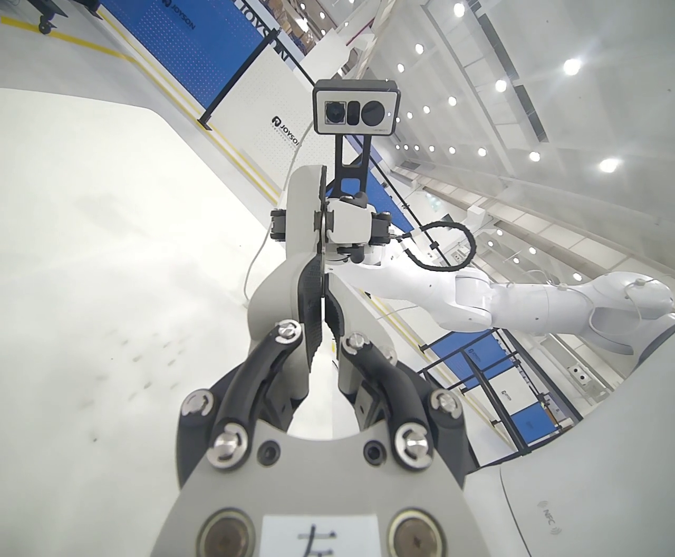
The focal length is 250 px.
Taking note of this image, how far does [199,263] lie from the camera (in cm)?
34.8

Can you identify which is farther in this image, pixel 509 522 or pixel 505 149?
pixel 505 149

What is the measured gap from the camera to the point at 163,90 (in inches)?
87.50

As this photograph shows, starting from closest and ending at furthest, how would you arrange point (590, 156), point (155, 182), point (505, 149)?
point (155, 182) < point (590, 156) < point (505, 149)

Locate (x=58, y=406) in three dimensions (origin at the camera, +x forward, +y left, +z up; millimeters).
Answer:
(151, 180, -85)

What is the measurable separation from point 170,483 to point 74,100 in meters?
0.492

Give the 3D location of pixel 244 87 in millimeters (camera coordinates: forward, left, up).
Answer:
(2308, 804, 1804)

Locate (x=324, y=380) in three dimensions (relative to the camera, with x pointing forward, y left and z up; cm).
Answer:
(44.2, 1.0, -18.0)

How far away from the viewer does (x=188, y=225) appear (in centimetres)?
37.6

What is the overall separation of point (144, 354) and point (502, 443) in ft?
22.363

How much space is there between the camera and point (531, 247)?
6.586 metres

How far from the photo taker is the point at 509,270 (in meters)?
6.603

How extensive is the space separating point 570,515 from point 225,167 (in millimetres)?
2856

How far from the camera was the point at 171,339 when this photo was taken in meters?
0.249

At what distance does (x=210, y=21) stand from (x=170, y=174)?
2.705 m

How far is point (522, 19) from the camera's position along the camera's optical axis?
398.7 centimetres

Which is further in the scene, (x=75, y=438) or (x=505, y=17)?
(x=505, y=17)

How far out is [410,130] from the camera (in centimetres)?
839.5

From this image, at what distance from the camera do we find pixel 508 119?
19.341ft

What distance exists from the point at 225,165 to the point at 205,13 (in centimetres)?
125.5

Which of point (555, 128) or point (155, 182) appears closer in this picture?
point (155, 182)

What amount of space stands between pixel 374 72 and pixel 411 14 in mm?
2910

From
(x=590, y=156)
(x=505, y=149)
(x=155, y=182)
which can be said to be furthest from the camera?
(x=505, y=149)
